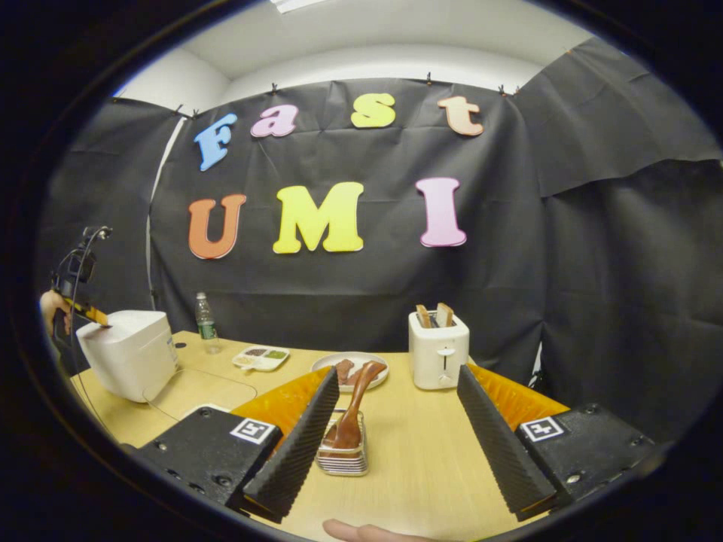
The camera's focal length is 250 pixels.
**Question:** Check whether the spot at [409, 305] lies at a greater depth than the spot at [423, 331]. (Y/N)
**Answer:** Y

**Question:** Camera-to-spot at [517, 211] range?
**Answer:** 30.4 inches

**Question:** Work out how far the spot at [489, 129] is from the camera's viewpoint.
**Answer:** 30.3 inches

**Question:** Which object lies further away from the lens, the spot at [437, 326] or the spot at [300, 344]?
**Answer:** The spot at [300, 344]

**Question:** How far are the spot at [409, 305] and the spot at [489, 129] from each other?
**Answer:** 36.5 inches

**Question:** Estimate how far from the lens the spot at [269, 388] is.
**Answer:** 20.2 inches

